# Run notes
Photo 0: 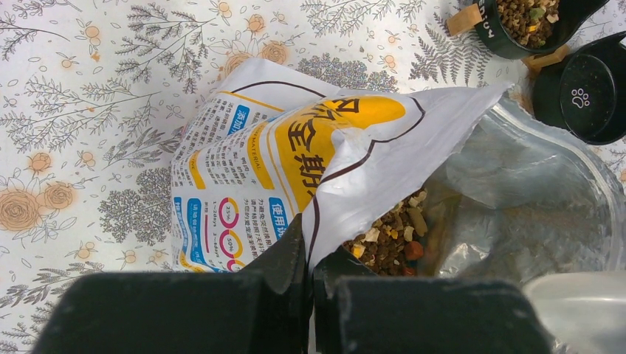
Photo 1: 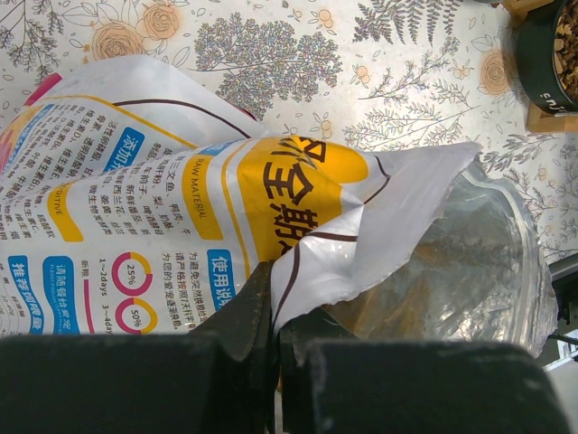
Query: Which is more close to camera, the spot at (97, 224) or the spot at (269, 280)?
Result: The spot at (269, 280) is in front.
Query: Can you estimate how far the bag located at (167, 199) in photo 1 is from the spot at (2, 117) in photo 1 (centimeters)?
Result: approx 23.8 cm
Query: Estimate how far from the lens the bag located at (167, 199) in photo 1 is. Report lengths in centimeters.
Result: Roughly 14.9 cm from the viewpoint.
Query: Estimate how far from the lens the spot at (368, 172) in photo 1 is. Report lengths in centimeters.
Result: Estimated at 14.7 cm.
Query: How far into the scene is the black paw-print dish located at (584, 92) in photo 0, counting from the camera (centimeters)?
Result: Looks like 41.7 cm.
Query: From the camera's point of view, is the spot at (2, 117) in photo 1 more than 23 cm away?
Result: Yes.
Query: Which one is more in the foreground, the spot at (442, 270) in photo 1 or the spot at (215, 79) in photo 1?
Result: Going with the spot at (442, 270) in photo 1.
